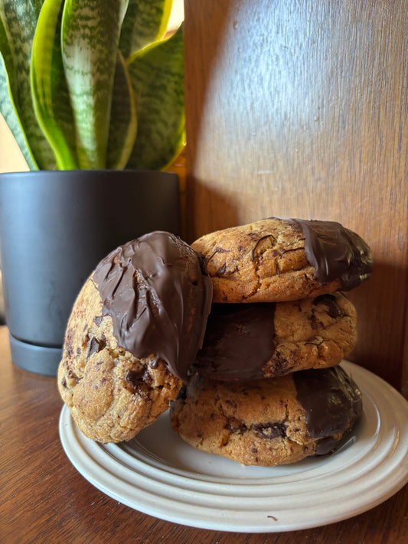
- Any idea how wide the chocolate chip at (x=269, y=430) is?
- The chocolate chip at (x=269, y=430) is approximately 0.7 cm in width.
- Which thing is bigger actually, the chocolate dipped cookie at (x=134, y=336) or the chocolate chip at (x=269, y=430)?
- By real-world size, the winner out of the chocolate dipped cookie at (x=134, y=336) and the chocolate chip at (x=269, y=430) is the chocolate dipped cookie.
- how far is the chocolate chip at (x=269, y=430) from the pointed plant leaf at (x=158, y=103) in real life
- The segment joining the pointed plant leaf at (x=158, y=103) and the chocolate chip at (x=269, y=430) has a length of 25.8 cm.
- Looking at this photo, is the chocolate dipped cookie at (x=134, y=336) or the pointed plant leaf at (x=158, y=103) farther from where the picture was taken?
- Between the pointed plant leaf at (x=158, y=103) and the chocolate dipped cookie at (x=134, y=336), the one that lies farther from the camera is the pointed plant leaf.
